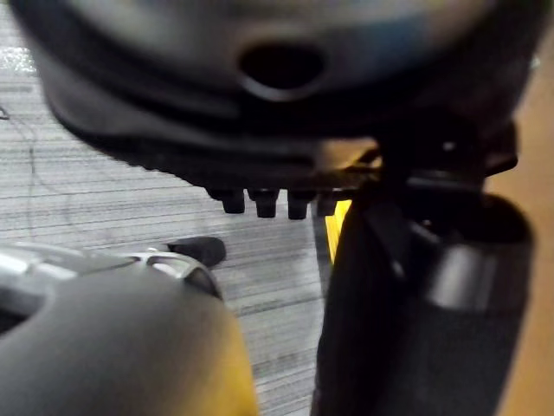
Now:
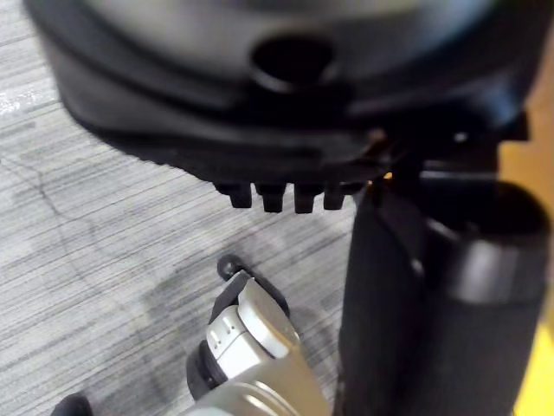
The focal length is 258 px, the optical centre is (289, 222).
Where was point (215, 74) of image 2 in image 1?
moved
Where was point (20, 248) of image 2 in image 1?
out of view
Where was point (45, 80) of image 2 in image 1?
hidden
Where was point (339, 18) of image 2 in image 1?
moved
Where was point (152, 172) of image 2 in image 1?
hidden
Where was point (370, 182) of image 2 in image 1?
on the gripper
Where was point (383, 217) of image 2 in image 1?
on the gripper
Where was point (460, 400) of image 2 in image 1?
on the gripper
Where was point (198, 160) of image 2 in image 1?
on the gripper
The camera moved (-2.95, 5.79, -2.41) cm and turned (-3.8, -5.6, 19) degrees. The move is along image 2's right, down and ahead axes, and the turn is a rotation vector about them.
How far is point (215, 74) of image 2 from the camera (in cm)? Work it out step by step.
Same point in image 1: it moved, so can't triangulate
Depth ≈ 4.8 cm
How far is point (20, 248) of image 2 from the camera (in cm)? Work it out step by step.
Same point in image 1: out of view, so can't triangulate
Depth ≈ 54.4 cm
